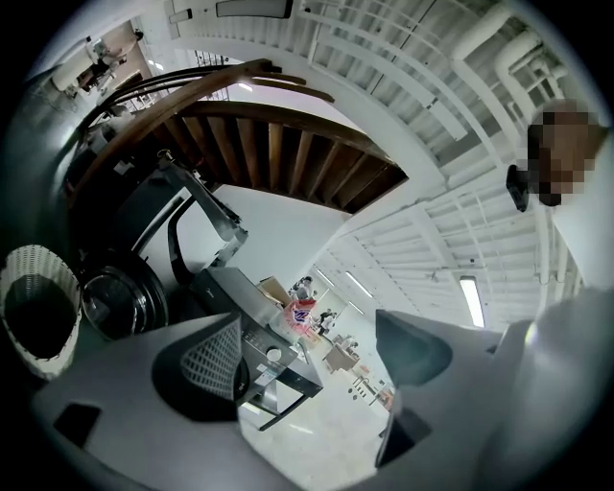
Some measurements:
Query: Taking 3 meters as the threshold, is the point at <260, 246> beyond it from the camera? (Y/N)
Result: N
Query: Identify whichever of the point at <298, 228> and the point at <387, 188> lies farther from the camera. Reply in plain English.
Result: Checking the point at <298, 228> against the point at <387, 188>, the farther from the camera turns out to be the point at <298, 228>.
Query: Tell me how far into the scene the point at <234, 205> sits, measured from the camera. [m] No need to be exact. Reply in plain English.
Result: Along the camera's viewing axis, the point at <234, 205> is 1.9 meters out.
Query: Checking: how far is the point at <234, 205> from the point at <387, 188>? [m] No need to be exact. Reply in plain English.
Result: In the real scene, the point at <234, 205> and the point at <387, 188> are separated by 2.0 meters, point to point.
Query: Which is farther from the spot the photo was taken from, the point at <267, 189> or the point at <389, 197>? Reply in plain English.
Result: Of the pair the point at <267, 189> and the point at <389, 197>, the one farther out is the point at <267, 189>.
